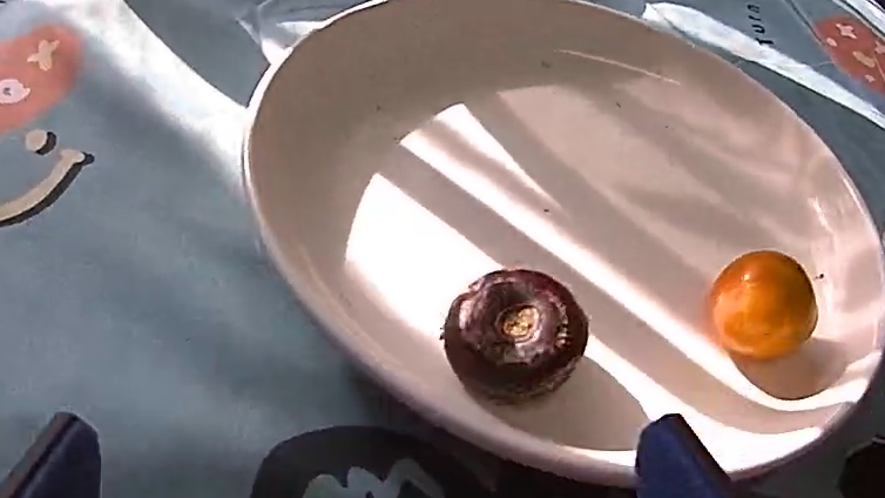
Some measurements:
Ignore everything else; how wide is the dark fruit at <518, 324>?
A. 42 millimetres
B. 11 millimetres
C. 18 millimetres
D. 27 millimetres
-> A
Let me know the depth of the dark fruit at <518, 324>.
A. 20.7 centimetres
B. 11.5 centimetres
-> A
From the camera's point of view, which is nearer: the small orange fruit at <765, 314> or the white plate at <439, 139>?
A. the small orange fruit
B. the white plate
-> A
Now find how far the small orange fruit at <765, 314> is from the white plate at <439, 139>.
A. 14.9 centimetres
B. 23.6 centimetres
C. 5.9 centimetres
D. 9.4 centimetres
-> A
